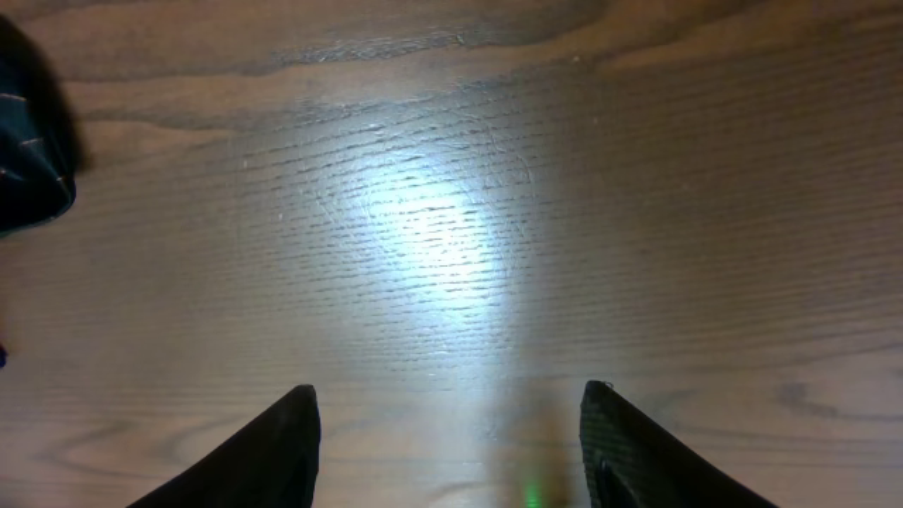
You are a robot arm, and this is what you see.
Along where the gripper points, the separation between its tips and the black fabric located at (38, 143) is 10.6 cm.
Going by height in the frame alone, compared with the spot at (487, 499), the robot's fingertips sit higher.
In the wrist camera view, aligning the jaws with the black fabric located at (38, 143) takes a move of 16.1 cm left and 3.6 cm up.
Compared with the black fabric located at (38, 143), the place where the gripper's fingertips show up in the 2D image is lower.
